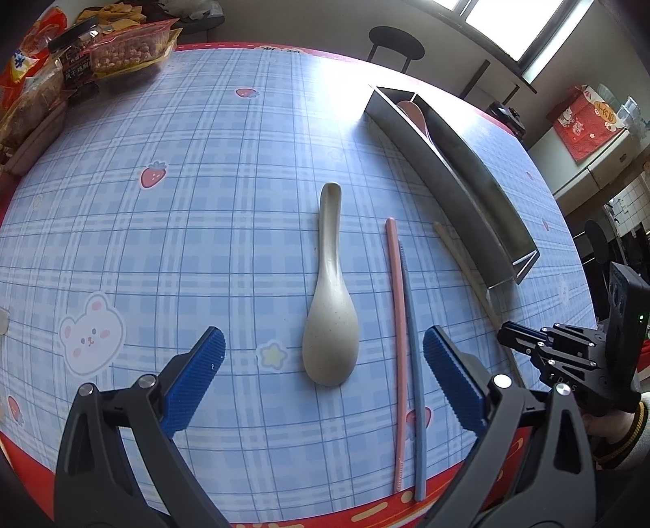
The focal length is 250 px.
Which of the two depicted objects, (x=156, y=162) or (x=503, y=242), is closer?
(x=156, y=162)

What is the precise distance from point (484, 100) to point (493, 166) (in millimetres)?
1354

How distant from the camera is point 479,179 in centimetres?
26.6

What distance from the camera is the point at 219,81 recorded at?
0.25 m

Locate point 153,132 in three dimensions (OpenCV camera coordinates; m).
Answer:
(-0.176, -0.133, 0.188)

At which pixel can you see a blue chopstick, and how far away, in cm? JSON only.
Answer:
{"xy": [414, 365], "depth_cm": 16.8}

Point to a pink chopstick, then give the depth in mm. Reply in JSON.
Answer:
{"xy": [401, 345], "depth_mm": 170}

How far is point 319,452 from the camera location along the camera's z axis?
4.99 inches

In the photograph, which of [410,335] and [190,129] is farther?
[190,129]

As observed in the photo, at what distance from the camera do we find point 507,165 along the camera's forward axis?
15.36 inches

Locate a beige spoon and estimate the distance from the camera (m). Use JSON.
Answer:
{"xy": [330, 299], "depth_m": 0.157}

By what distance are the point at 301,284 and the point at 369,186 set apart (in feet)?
0.39

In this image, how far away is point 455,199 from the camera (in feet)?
0.74

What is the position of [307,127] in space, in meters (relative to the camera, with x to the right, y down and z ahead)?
(-0.019, -0.144, 0.242)

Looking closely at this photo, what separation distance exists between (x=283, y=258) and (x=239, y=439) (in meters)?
0.13

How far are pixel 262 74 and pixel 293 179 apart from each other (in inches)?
8.49

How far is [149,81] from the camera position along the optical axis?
8.58 inches

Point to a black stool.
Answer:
(395, 43)

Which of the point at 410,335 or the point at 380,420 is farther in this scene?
the point at 410,335

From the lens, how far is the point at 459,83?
1.04 metres

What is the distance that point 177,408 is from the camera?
2.37 inches

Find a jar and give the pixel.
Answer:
(81, 61)
